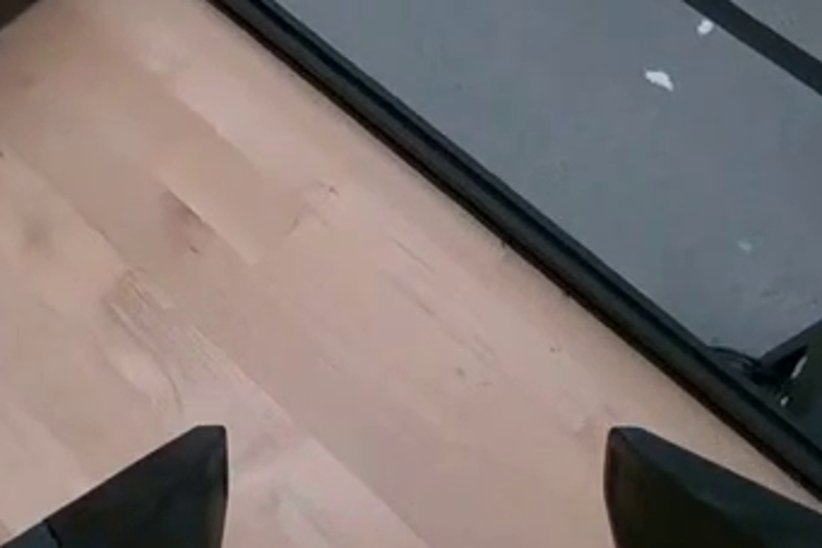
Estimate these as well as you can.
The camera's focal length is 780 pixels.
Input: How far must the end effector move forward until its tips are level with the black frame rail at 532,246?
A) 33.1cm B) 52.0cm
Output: A) 33.1cm
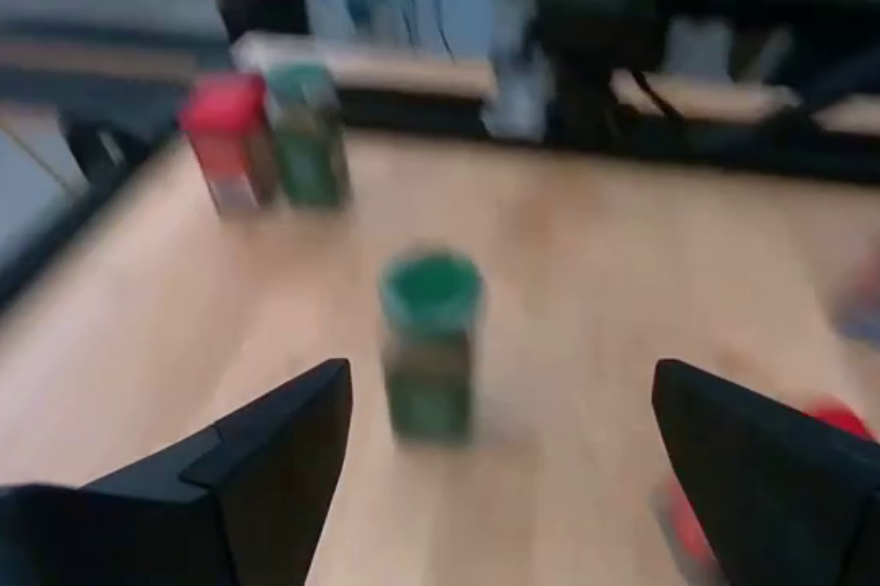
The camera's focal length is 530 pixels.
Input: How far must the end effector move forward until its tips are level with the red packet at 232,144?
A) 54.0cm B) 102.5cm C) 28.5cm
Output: C) 28.5cm
